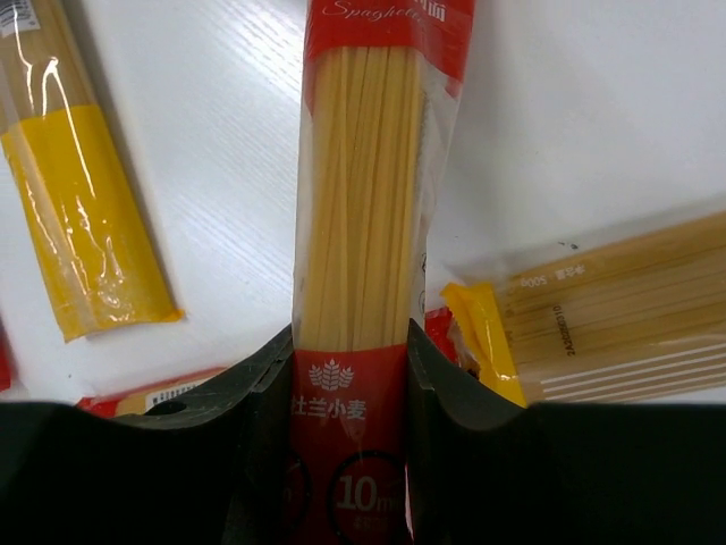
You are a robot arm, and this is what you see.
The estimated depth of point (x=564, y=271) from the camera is 9.1 in.
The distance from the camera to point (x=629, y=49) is 8.6 in.
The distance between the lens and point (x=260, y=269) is 11.4 in.
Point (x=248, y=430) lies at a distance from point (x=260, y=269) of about 8.7 in.
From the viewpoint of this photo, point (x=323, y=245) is 5.1 in away.
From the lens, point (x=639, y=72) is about 8.6 in away.
